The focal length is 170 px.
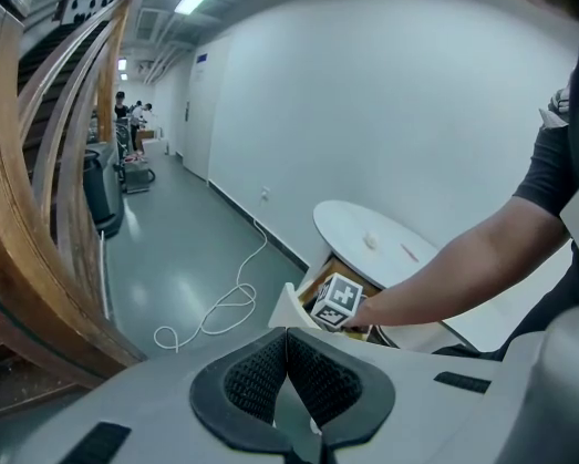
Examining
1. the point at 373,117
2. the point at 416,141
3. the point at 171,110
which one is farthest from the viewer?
the point at 171,110

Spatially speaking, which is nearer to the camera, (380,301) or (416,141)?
(380,301)

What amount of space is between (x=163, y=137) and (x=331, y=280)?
5.692m

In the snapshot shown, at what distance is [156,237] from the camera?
46.65 inches

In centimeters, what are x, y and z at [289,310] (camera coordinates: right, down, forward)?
(0.1, 16.9, 33.7)

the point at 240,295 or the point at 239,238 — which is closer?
the point at 240,295

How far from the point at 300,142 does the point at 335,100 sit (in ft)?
1.192

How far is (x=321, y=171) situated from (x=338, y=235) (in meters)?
0.727

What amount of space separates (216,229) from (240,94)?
1.384 metres

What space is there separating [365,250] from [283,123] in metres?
1.165

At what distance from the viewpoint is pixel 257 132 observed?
1374 mm

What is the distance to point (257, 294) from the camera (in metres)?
1.068

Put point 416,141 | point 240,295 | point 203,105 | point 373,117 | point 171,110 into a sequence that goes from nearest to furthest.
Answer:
1. point 416,141
2. point 373,117
3. point 240,295
4. point 203,105
5. point 171,110

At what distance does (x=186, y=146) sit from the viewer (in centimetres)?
240.4

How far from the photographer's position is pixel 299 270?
1368 mm

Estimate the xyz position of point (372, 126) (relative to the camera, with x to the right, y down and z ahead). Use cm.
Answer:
(45.2, -57.8, 79.5)

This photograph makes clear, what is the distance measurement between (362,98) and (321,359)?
1.155 m

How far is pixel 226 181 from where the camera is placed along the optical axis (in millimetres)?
1886

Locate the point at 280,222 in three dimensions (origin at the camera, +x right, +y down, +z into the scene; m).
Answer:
(-0.075, -0.087, 1.438)

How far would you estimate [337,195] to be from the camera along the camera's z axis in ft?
3.411

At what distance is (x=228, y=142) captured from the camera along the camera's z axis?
169.6 cm

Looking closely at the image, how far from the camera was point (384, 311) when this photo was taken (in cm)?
27.7

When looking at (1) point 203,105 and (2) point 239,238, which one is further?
(1) point 203,105
